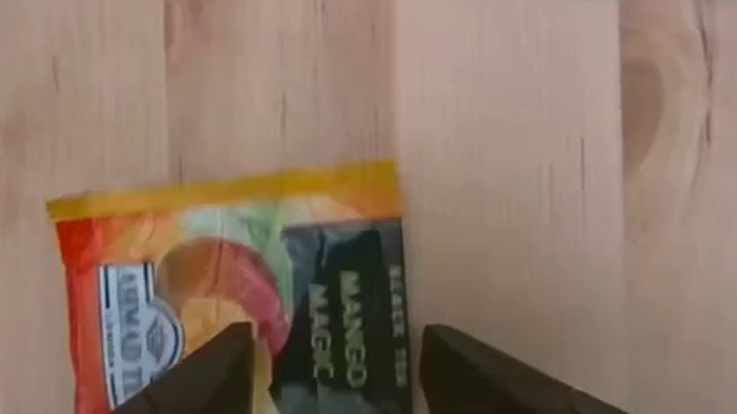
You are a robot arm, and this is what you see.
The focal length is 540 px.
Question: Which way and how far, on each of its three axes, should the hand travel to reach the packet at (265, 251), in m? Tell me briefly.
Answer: Head 0.016m left, 0.021m up and 0.001m back.

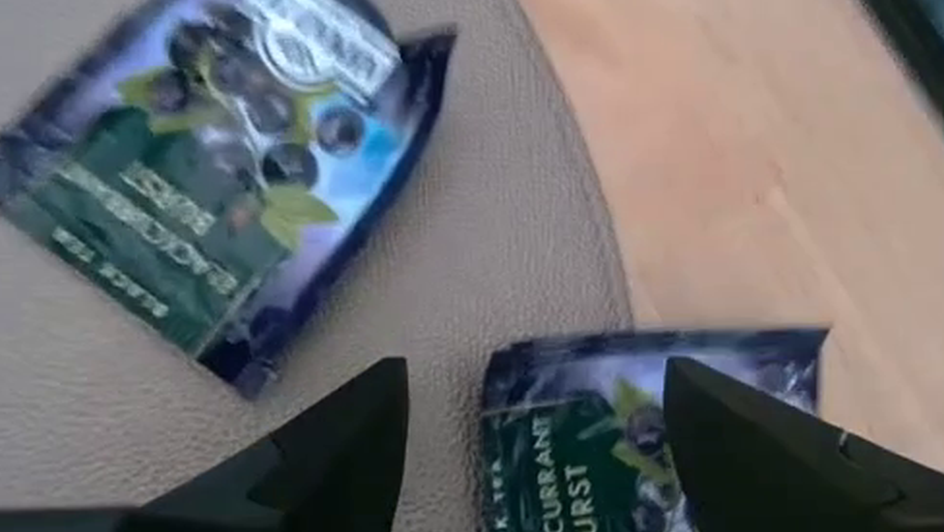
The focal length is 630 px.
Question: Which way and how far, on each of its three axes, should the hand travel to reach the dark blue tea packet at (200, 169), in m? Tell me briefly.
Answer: Head 0.061m left, 0.036m up and 0.016m forward.

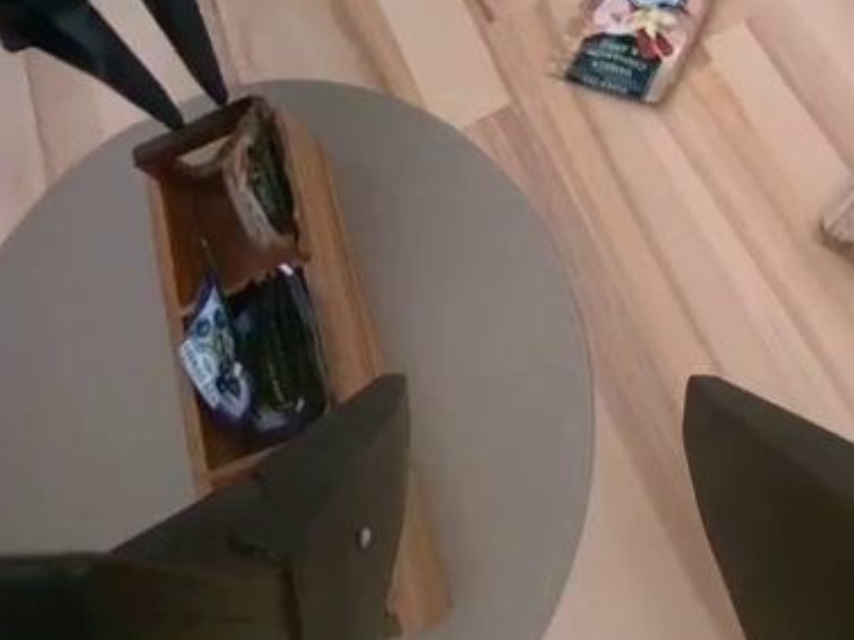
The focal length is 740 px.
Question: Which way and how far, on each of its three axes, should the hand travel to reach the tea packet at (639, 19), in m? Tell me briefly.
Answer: Head 0.066m right, 0.050m up and 0.297m forward.

